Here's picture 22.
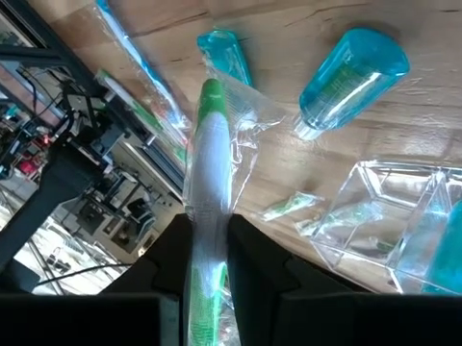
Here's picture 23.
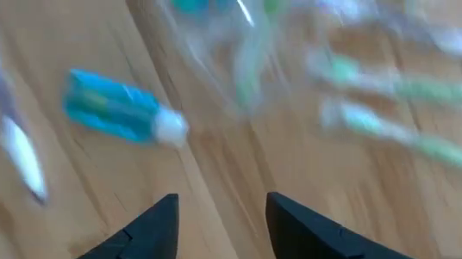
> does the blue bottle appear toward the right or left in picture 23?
Left
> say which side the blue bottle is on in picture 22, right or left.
Right
